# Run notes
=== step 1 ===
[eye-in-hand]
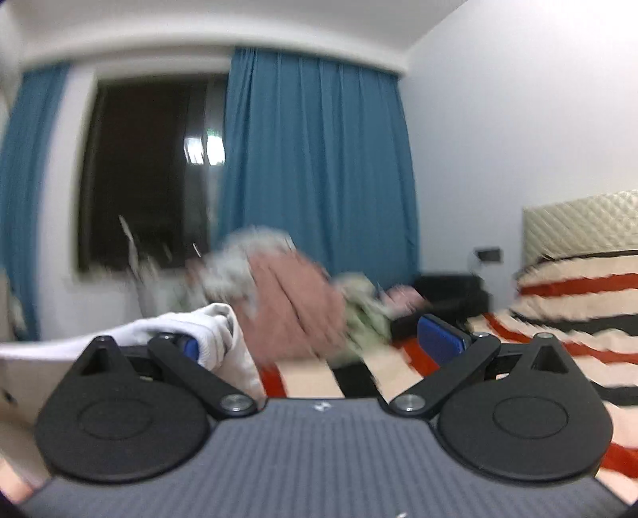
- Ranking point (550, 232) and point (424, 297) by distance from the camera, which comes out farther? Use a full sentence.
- When point (550, 232) and point (424, 297) are compared by camera distance, the farther is point (424, 297).
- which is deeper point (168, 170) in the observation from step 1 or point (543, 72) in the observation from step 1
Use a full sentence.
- Between point (168, 170) in the observation from step 1 and point (543, 72) in the observation from step 1, the one lying at greater depth is point (168, 170) in the observation from step 1.
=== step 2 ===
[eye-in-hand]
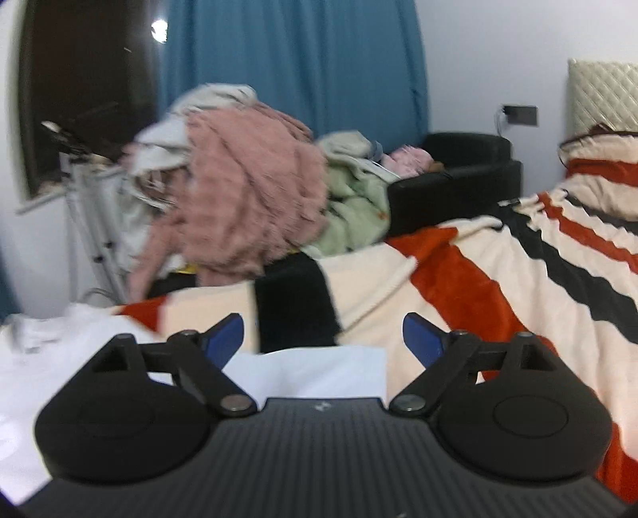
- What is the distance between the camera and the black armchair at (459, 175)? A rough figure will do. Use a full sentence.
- The black armchair at (459, 175) has a depth from the camera of 0.9 m.
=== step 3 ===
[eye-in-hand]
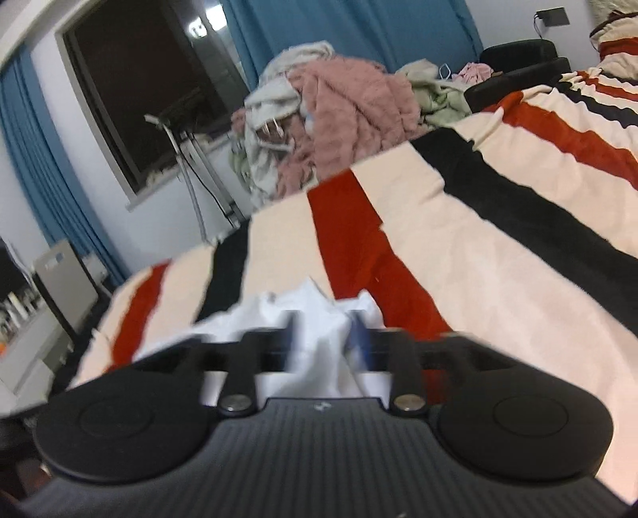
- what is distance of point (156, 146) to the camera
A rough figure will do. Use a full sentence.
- Relative to the camera, point (156, 146) sits at a depth of 1.6 m.
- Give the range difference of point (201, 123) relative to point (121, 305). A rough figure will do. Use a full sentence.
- From the viewpoint, point (201, 123) is farther than point (121, 305) by approximately 1.1 m.
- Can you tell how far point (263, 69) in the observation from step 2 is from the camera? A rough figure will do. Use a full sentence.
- The camera sees point (263, 69) in the observation from step 2 at a depth of 1.2 m.
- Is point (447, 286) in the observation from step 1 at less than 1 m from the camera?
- no
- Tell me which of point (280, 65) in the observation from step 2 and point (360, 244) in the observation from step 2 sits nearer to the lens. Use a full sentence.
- In the comparison between point (280, 65) in the observation from step 2 and point (360, 244) in the observation from step 2, the closer to the camera is point (360, 244) in the observation from step 2.
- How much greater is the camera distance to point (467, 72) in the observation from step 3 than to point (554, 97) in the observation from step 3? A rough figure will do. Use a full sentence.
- Measured from the camera, point (467, 72) in the observation from step 3 sits behind point (554, 97) in the observation from step 3 by 0.8 m.
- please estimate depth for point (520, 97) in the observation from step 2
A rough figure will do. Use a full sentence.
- Point (520, 97) in the observation from step 2 appears at a camera distance of 1.0 m.
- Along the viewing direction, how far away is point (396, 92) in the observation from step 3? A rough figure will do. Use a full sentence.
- The camera is separated from point (396, 92) in the observation from step 3 by 1.0 m.
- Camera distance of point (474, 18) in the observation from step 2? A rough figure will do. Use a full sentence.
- The photo places point (474, 18) in the observation from step 2 at a depth of 1.0 m.
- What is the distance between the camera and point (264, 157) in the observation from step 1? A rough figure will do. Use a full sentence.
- Along the camera's viewing axis, point (264, 157) in the observation from step 1 is 1.8 m out.
